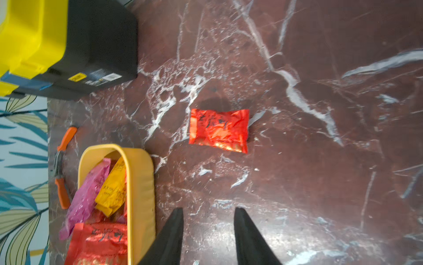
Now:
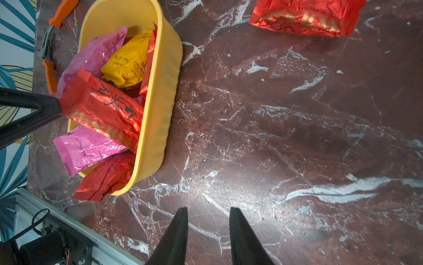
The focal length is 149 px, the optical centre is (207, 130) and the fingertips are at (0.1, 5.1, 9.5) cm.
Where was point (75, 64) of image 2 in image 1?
[75, 205]
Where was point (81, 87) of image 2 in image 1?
[79, 237]
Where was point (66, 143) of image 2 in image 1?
out of view
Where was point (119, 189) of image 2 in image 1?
out of view
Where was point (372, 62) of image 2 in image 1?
[273, 161]
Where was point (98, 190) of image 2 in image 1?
out of view
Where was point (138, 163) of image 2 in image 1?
out of view
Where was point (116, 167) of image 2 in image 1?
out of view
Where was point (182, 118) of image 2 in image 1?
[163, 216]
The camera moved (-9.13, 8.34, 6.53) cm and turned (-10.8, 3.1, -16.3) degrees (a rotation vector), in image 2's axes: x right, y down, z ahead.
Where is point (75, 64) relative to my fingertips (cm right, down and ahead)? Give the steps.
Same point in image 1: (75, 205)
Lens distortion: small, but non-square pixels can throw off triangulation
Depth ≈ 20.9 cm
Right of the camera ≈ -18.7 cm
Down from the camera ≈ -8.6 cm
Offset = (right, down, depth) − fingertips = (-18.7, -8.6, 20.9) − (0.1, 5.1, 9.5) = (-18.8, -13.7, 11.4) cm
Between the fingers? no
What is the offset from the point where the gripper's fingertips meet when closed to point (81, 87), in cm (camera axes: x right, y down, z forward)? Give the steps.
Same point in image 1: (79, 237)
Lens distortion: small, but non-square pixels can throw off triangulation
Depth ≈ 17.5 cm
Right of the camera ≈ -14.8 cm
Down from the camera ≈ -4.7 cm
Offset = (right, down, depth) − fingertips = (-14.8, -4.7, 17.5) − (0.1, 5.1, 9.5) = (-14.9, -9.8, 8.0) cm
Between the fingers? no
